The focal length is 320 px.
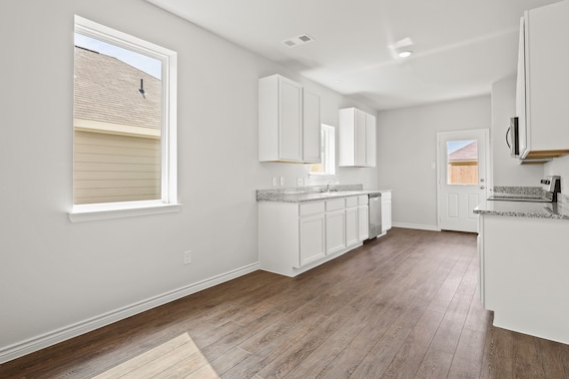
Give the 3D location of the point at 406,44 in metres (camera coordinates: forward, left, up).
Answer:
(3.76, -1.43, 1.70)

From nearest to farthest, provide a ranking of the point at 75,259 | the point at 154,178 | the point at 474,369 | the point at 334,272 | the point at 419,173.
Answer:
the point at 474,369
the point at 75,259
the point at 154,178
the point at 334,272
the point at 419,173

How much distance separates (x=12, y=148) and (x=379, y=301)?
3089 millimetres

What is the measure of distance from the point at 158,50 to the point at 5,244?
1.98 m

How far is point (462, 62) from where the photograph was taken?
4374 mm

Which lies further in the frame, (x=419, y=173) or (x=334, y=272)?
(x=419, y=173)

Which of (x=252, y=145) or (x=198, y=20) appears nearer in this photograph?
(x=198, y=20)

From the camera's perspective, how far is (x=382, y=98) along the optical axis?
6333mm

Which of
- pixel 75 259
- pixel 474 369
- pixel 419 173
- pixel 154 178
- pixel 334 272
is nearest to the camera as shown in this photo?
pixel 474 369

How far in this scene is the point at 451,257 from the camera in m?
4.55

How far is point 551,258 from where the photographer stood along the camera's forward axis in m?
2.23

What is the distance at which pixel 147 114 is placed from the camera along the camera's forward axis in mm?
3005

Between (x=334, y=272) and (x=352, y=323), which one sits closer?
(x=352, y=323)

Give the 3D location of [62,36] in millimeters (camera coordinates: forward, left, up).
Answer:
(2288, 1601, 1105)

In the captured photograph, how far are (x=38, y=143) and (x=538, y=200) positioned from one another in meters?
4.48

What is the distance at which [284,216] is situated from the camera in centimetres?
382

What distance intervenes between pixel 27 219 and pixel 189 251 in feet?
4.51

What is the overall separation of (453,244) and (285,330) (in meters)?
4.06

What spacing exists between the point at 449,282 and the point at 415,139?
170 inches

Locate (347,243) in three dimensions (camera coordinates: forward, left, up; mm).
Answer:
(4783, -932, -797)

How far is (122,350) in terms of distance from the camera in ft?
7.15

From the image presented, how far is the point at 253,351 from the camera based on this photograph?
7.10ft

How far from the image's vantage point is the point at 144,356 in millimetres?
2106
